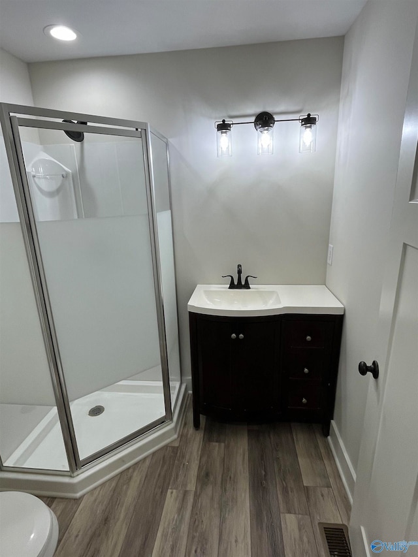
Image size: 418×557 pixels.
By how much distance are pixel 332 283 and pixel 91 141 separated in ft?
5.61

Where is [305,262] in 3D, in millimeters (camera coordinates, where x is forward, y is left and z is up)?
(2100, -707, 114)

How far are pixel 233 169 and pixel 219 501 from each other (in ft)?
6.59

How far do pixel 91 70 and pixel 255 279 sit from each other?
1805 mm

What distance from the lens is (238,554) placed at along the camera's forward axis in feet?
4.36

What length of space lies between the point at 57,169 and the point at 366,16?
5.73 ft

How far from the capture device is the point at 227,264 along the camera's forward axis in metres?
2.17

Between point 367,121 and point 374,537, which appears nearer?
point 374,537

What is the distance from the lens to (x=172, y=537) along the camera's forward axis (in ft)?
4.61

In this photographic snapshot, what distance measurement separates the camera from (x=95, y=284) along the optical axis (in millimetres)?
1735

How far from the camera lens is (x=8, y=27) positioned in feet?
5.03

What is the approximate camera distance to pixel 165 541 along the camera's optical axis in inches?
54.7

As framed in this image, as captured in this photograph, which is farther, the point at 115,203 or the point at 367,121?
the point at 115,203

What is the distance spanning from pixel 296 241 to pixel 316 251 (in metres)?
0.16

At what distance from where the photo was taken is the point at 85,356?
5.68 feet

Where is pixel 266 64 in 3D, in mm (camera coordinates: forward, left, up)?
(1808, -363, 1345)

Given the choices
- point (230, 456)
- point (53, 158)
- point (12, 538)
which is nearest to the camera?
point (12, 538)

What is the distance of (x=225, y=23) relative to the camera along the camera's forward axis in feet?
5.17

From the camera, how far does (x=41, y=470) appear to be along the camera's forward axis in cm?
164

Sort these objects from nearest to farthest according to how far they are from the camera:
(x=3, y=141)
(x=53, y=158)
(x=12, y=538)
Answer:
(x=12, y=538)
(x=3, y=141)
(x=53, y=158)

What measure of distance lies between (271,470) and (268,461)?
2.2 inches

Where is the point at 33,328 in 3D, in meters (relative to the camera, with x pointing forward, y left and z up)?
(1.71, 1.04, -0.30)

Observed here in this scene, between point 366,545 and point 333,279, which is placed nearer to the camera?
point 366,545
